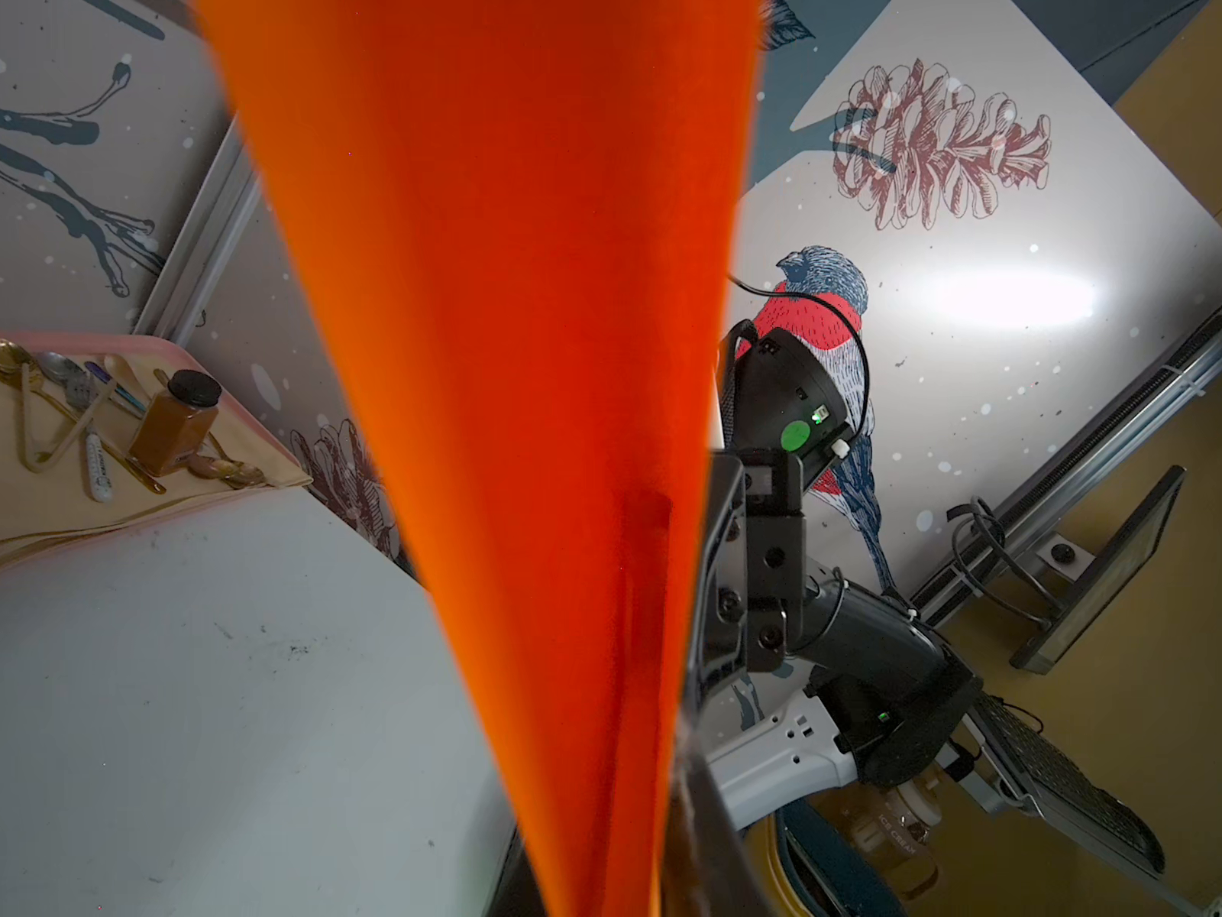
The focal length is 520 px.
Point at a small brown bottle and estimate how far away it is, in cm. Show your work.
Location: (184, 409)
Endpoints: (149, 472), (203, 373)
Size in the image = √((203 - 149)² + (472 - 373)²) = 113 px
True size ≈ 11.5 cm
Distance from the camera = focal length × true size / size in the image = 520 × 11.5 / 113 = 52.9 cm
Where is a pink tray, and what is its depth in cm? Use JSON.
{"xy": [123, 345], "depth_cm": 64.5}
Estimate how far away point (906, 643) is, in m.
0.353
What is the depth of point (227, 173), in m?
0.650
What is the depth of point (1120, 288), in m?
0.596
